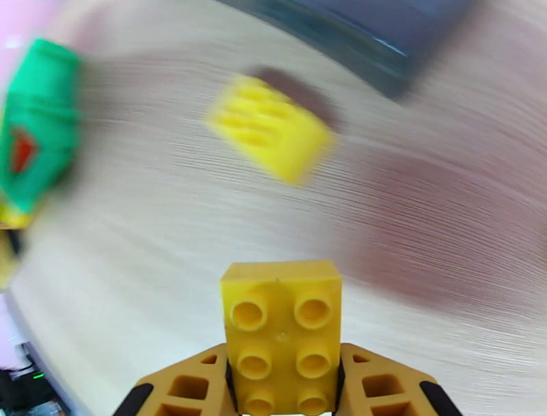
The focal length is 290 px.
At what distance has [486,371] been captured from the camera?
106mm

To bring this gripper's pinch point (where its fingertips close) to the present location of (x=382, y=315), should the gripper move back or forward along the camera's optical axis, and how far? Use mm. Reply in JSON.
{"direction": "forward", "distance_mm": 39}

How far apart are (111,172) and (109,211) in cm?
3.0

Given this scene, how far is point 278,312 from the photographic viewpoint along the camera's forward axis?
0.235 ft

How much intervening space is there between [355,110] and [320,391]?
0.12m

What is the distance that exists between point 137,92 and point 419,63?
0.20 metres

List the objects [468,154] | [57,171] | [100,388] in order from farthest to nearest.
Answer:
[100,388]
[57,171]
[468,154]

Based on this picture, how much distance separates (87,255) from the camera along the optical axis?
210 millimetres

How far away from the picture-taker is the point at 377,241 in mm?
130

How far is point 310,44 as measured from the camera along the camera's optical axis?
140 mm

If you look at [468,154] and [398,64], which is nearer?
[398,64]

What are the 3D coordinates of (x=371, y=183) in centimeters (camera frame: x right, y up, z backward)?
(4.2, 1.5, -13.1)

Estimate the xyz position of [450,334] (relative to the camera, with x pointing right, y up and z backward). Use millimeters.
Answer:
(85, -60, -116)

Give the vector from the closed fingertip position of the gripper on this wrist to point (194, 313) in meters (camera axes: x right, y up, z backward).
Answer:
(-0.057, -0.012, -0.077)

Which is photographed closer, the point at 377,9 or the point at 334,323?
the point at 334,323

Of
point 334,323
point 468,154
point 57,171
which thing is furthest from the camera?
point 57,171

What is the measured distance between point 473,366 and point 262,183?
15.5cm

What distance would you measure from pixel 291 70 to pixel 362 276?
0.12 metres

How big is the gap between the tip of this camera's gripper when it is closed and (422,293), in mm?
74

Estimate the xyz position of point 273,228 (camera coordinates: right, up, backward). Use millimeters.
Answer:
(-5, -6, -148)

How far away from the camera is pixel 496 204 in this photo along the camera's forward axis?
0.358ft

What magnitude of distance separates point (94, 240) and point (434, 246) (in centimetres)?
24.8

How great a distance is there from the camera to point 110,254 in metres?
0.20

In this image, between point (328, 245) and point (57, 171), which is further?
point (57, 171)

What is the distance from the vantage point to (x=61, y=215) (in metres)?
0.23

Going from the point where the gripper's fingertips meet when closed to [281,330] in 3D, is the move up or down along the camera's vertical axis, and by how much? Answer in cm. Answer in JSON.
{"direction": "up", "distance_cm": 1.9}

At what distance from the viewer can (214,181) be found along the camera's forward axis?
0.526 ft
